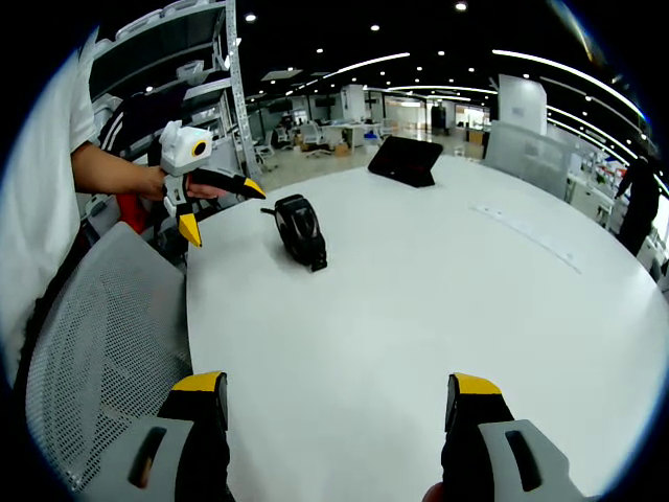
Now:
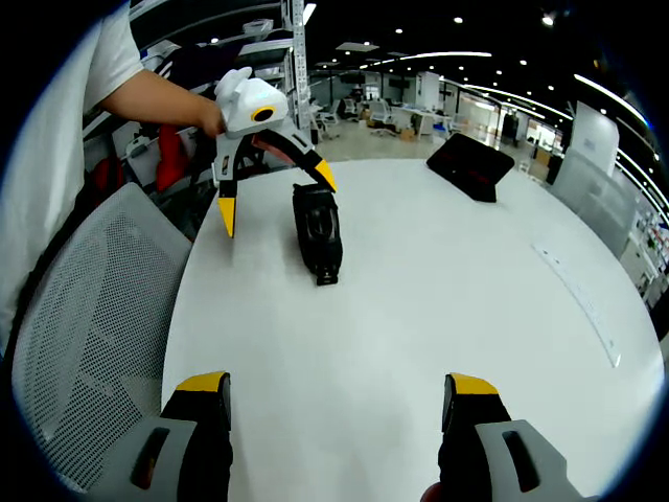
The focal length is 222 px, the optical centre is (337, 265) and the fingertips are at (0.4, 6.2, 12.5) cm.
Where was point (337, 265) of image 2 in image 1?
[324, 253]
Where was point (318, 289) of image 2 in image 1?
[313, 274]
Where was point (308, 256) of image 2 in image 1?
[299, 251]
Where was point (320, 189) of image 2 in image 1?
[295, 199]
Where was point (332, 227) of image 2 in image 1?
[314, 224]
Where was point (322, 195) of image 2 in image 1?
[299, 201]
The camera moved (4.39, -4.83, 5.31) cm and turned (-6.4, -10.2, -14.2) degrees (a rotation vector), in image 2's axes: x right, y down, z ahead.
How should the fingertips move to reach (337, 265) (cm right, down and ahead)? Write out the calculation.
In image 1: (324, 253)
Lens distortion: small
Without the rotation = (324, 253) rotated by (6.4, 10.2, 14.2) degrees = (370, 230)
Shift in y = 230 - 265 = -35 px
Pixels from centre = 230 - 265 = -35 px
Depth = (focal length * move down - pixels from centre * move ahead) / shift = (222 * (-4.83) - (-35) * 5.31) / (-35) = (-1072.26 - (-185.85)) / (-35) = -886.41 / (-35) = 25.3 cm
Right of the camera = (x - centre x) * depth / focal length = (337 - 337) * 25.3 / 222 = 0.0 cm
Down from the camera = (y - centre y) * depth / focal length = (265 - 265) * 25.3 / 222 = 0.0 cm
Offset = (right, down, depth) - fingertips = (0.0, 0.0, 25.3) - (0.4, 6.2, 12.5) = (-0.4, -6.2, 12.8) cm
Between the fingers? no
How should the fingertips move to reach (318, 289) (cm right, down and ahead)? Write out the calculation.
In image 1: (313, 274)
Lens distortion: small
Without the rotation = (313, 274) rotated by (6.4, 10.2, 14.2) degrees = (354, 248)
Shift in y = 248 - 289 = -41 px
Pixels from centre = 248 - 265 = -17 px
Depth = (focal length * move down - pixels from centre * move ahead) / shift = (222 * (-4.83) - (-17) * 5.31) / (-41) = (-1072.26 - (-90.27)) / (-41) = -981.99 / (-41) = 24.0 cm
Right of the camera = (x - centre x) * depth / focal length = (318 - 337) * 24.0 / 222 = -2.1 cm
Down from the camera = (y - centre y) * depth / focal length = (289 - 265) * 24.0 / 222 = 2.6 cm
Offset = (right, down, depth) - fingertips = (-2.1, 2.6, 24.0) - (0.4, 6.2, 12.5) = (-2.5, -3.6, 11.5) cm
Between the fingers? no
